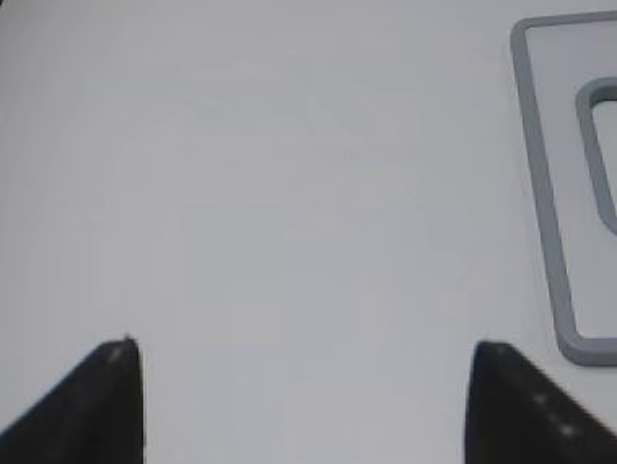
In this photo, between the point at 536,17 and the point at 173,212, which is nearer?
the point at 173,212

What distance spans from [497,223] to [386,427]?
122mm

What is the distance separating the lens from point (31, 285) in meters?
0.434

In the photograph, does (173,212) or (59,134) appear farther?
(59,134)

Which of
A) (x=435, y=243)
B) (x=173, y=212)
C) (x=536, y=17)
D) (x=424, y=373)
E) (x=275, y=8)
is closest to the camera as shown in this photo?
(x=424, y=373)

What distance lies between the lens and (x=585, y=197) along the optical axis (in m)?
0.409

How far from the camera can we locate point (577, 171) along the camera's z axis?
0.419 m

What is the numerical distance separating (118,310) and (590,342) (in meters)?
0.230

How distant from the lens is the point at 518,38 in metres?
0.484

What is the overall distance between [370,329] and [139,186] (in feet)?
0.553

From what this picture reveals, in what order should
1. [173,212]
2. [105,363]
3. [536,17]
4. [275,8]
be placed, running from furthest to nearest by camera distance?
1. [275,8]
2. [536,17]
3. [173,212]
4. [105,363]

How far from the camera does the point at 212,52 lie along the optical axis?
52.9 cm

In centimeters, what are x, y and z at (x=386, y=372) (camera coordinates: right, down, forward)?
(3.6, 6.4, 37.1)

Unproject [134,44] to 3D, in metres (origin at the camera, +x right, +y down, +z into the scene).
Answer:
(-0.121, -0.130, 0.547)

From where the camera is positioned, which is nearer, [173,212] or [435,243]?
[435,243]

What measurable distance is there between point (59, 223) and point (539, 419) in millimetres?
394

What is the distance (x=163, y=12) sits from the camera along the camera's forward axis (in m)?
0.565

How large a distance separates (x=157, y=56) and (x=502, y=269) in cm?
27.9

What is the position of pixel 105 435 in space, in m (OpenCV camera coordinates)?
(-0.028, 0.028, 0.110)

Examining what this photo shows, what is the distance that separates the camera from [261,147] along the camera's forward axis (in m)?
0.469

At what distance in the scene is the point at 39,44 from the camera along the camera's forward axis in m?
0.565

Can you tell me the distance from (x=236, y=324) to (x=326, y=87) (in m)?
0.171

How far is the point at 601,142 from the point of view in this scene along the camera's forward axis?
0.432 m
